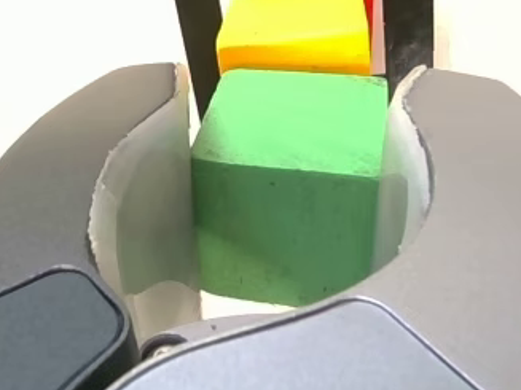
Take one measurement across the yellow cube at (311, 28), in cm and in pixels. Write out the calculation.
True size ~ 4.0 cm
Edges: (220, 28), (367, 28)
Size in the image = 367 - 220 = 147 px
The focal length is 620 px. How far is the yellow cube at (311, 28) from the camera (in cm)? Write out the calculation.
Depth = focal length * true size / size in the image = 620 * 4.0 / 147 = 16.9 cm
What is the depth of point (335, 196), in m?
0.115
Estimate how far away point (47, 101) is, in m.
0.284
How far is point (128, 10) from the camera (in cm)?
25.5
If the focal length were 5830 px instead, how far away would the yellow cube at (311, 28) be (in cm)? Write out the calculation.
Depth = focal length * true size / size in the image = 5830 * 4.0 / 147 = 158.6 cm
